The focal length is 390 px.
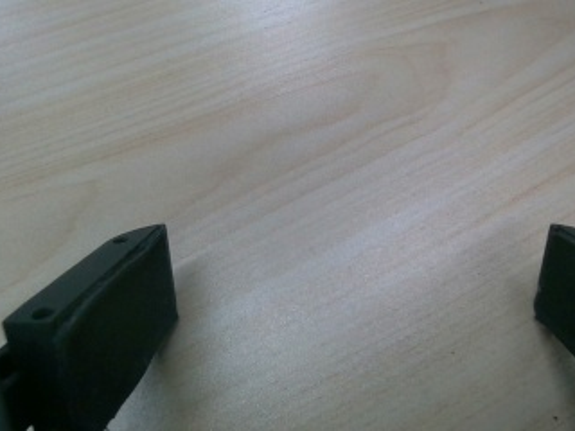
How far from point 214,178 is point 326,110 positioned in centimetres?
4.3

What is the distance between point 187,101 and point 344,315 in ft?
0.290

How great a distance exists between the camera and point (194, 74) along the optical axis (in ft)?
0.462

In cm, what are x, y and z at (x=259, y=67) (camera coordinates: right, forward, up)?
(-1.0, 14.1, 5.3)

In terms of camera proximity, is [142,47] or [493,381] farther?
[142,47]

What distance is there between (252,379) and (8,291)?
7.0 cm

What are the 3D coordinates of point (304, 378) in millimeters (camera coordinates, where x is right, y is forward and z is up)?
(4, 93, -39)

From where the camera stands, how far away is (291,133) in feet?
0.415

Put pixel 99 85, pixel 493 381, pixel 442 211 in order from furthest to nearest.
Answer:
pixel 99 85 > pixel 442 211 > pixel 493 381

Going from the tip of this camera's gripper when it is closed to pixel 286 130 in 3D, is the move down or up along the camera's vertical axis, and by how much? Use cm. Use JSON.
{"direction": "up", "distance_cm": 3.5}

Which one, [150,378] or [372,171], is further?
[372,171]

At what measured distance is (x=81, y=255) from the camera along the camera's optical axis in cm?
11.1

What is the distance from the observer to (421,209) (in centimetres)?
11.1

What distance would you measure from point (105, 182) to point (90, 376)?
0.239 feet

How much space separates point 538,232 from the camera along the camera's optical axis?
0.345 ft

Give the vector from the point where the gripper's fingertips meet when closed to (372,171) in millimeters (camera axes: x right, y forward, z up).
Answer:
(9, 5, 21)

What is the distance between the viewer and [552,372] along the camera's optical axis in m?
0.089

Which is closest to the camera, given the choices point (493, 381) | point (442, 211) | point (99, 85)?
point (493, 381)

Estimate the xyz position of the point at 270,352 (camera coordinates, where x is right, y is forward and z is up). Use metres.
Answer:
(-0.004, 0.097, -0.034)

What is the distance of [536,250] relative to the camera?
10.3 centimetres

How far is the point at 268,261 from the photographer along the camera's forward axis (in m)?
0.107

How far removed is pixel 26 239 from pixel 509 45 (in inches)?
6.82

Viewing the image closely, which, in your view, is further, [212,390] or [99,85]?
[99,85]

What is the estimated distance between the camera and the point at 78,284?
0.222 feet

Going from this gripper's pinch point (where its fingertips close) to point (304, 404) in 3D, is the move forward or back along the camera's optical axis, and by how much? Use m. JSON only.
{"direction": "back", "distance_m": 0.022}

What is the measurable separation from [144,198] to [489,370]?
4.12 inches

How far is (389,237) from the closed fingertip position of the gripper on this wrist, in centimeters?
1.2
